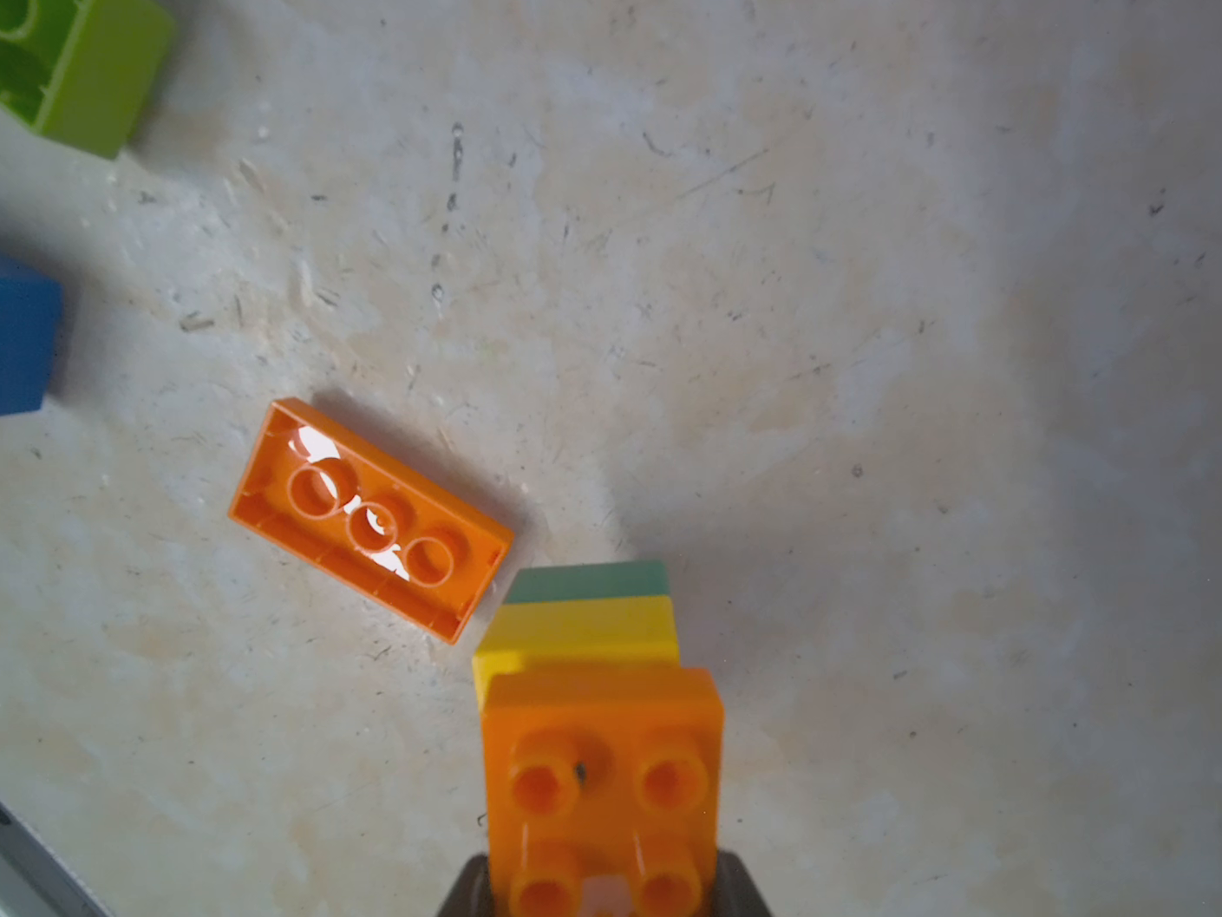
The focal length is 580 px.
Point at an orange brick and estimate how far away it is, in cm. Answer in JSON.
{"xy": [326, 493], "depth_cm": 14.9}
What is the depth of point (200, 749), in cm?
18.3
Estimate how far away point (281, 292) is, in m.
0.142
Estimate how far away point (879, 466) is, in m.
0.154
